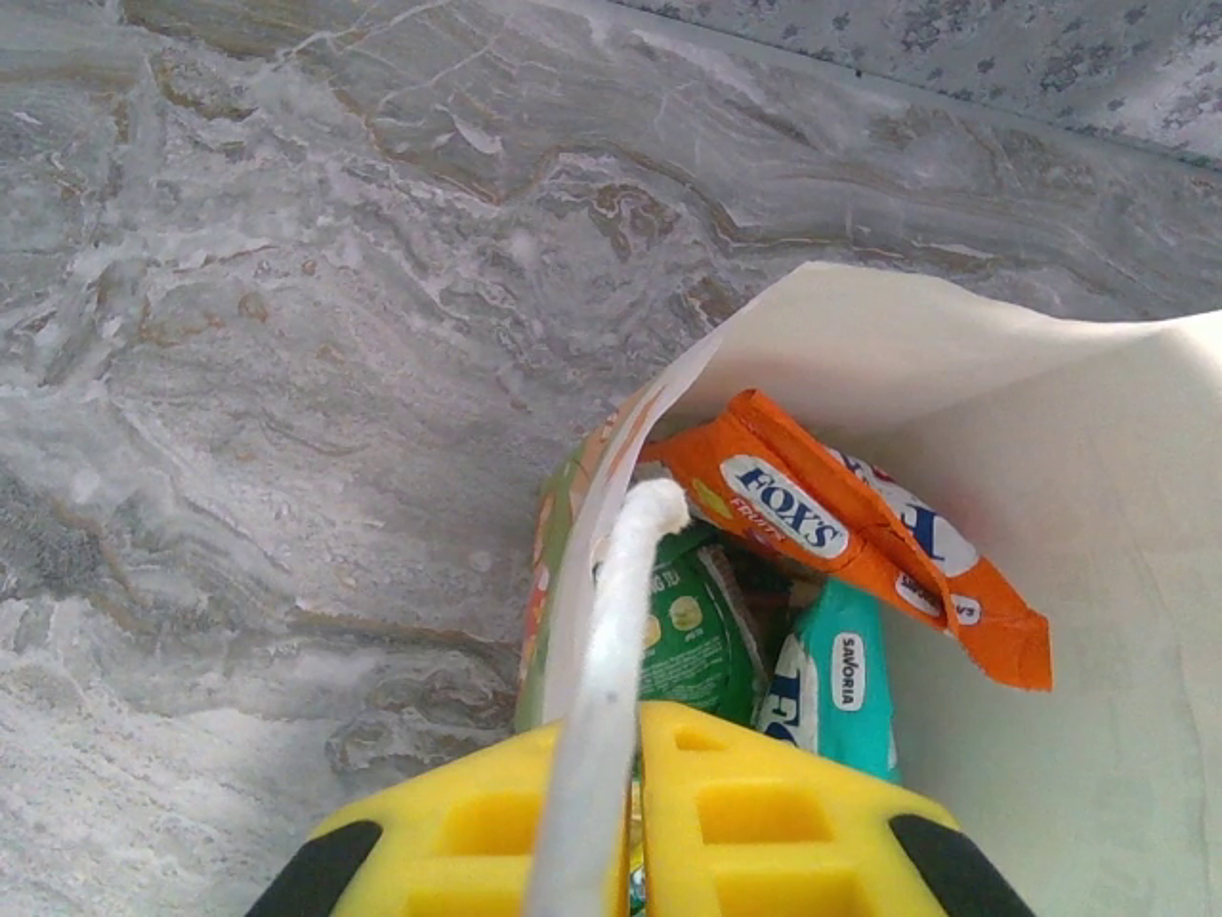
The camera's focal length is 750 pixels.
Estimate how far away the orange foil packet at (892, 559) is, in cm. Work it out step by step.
Actual size: about 13.0 cm
Edges: (694, 429), (1050, 663)
Apparent size = sqrt((1050 - 694)^2 + (663 - 429)^2) = 426 px
Distance from the camera = focal length * actual size / apparent size = 750 * 13.0 / 426 = 22.9 cm
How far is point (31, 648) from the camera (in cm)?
31.0
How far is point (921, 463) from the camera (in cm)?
27.6
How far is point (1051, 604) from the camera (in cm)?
24.2
